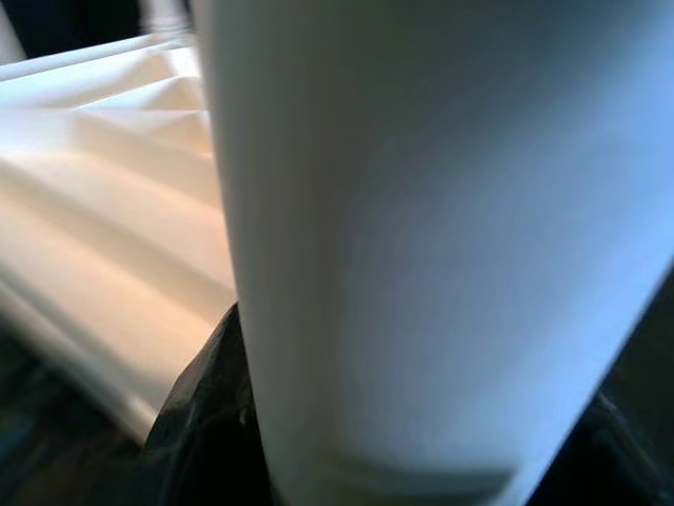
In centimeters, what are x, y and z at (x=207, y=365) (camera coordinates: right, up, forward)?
(-1.9, -1.8, 6.4)

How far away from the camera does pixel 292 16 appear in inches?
1.65

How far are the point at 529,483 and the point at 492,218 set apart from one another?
40 mm

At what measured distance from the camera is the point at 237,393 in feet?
0.205

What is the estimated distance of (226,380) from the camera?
0.063 metres

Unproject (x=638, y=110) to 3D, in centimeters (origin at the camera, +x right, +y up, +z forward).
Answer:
(3.2, 1.5, 4.5)

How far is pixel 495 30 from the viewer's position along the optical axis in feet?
0.127

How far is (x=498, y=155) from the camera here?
1.71 inches

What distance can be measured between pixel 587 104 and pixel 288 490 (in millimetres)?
64

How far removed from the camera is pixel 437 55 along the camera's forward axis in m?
0.040

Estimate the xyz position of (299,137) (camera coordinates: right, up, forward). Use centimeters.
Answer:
(-0.4, 1.2, 4.7)

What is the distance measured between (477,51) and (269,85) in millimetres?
21

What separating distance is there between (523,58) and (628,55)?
11 mm

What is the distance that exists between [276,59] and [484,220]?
28 mm

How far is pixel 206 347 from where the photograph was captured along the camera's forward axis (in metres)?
0.067

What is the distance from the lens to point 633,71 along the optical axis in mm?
43

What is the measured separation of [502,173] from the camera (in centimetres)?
4.4

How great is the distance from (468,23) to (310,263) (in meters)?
0.031
